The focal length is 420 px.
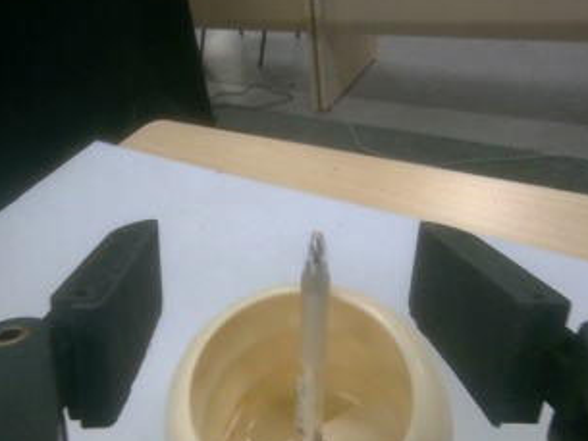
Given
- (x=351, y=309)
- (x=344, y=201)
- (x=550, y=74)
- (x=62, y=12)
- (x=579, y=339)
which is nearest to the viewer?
(x=579, y=339)

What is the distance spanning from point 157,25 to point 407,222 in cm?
97.4

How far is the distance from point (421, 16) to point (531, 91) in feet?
2.109

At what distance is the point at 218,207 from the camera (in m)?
0.379

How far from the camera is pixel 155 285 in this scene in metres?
0.090

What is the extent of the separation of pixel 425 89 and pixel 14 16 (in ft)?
5.165

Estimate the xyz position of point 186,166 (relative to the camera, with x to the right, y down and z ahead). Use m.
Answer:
(-0.115, -0.057, 0.436)

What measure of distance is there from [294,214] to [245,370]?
7.14 inches

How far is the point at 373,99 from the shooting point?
1.846 meters

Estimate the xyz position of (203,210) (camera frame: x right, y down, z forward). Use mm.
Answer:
(-83, -9, 377)

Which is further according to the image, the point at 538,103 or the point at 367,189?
the point at 538,103

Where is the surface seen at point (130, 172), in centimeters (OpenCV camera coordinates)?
(-17.9, -5.3, 44.0)

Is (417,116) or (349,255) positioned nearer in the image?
(349,255)

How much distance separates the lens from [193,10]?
67.71 inches

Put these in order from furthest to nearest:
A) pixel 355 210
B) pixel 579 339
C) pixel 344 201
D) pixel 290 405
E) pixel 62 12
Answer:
pixel 62 12 → pixel 344 201 → pixel 355 210 → pixel 290 405 → pixel 579 339

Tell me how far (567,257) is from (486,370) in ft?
0.890

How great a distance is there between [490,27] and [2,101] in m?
1.383

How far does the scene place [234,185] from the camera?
1.318 feet

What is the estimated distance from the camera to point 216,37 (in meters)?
2.586

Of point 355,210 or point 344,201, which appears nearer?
point 355,210

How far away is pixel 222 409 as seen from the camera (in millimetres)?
196

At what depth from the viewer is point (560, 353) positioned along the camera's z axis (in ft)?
0.228

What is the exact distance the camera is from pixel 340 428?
0.711 ft
